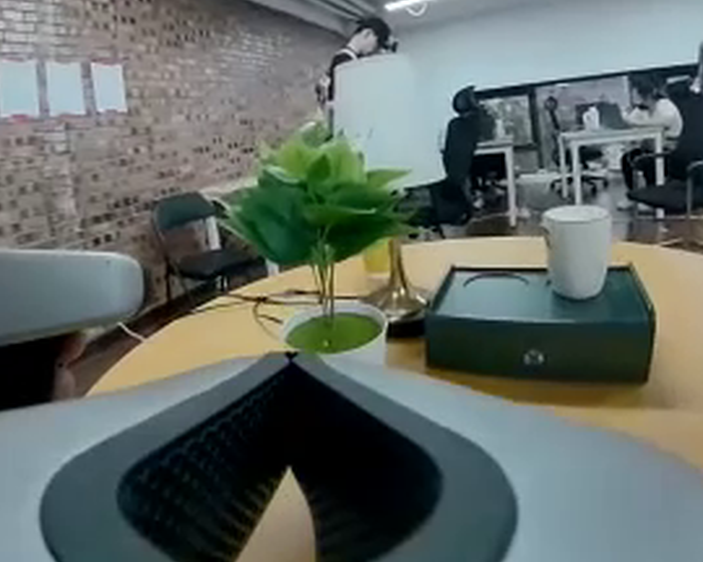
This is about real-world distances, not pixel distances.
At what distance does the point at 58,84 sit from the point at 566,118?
4714mm

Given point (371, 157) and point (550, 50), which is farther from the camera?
point (550, 50)

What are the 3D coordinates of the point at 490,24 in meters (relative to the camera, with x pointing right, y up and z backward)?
(1.962, 3.239, -4.451)

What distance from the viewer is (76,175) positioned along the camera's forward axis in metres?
1.864

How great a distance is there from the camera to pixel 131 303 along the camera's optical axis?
0.137m

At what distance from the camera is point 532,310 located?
0.442 metres

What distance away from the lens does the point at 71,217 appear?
1.879 meters

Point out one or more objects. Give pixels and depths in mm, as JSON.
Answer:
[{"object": "plant", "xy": [321, 201], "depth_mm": 334}]

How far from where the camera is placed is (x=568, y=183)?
4.470 metres

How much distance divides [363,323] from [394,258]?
0.602 ft

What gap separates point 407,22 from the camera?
472.5 cm

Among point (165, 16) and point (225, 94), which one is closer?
point (165, 16)

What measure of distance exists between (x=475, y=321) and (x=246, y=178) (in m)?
3.076

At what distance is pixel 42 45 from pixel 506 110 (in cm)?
542.4

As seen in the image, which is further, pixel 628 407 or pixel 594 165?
pixel 594 165

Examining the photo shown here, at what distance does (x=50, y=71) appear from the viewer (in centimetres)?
157.4

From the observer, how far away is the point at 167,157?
2431 mm

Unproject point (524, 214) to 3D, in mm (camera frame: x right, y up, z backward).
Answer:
(1738, 597, -3873)
